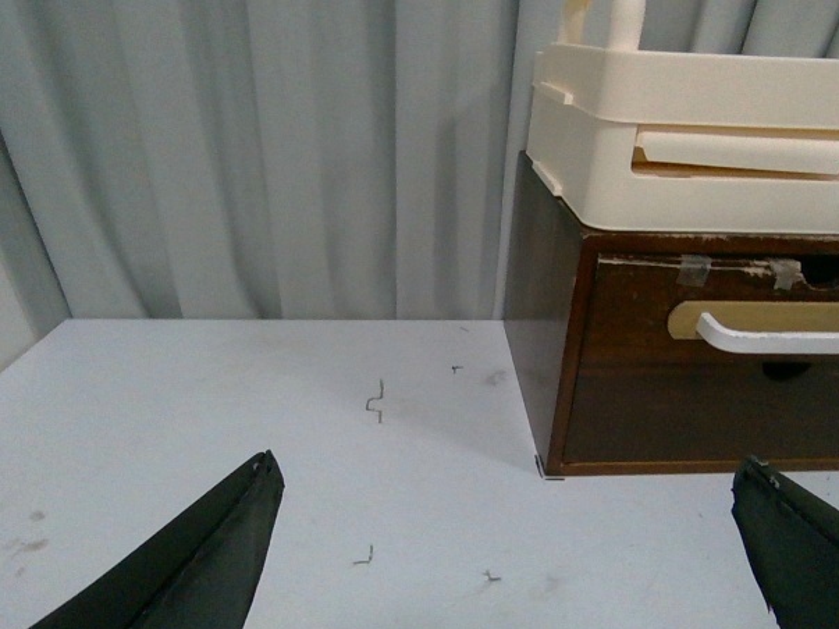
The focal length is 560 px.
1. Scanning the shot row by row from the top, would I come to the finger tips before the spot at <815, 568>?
yes
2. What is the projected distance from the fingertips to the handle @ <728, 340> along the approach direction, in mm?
237 millimeters
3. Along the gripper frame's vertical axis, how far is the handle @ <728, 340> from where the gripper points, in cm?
down 11.1 centimeters
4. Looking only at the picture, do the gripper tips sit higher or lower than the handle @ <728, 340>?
lower
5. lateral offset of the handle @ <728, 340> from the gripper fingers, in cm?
right 17.8 centimeters
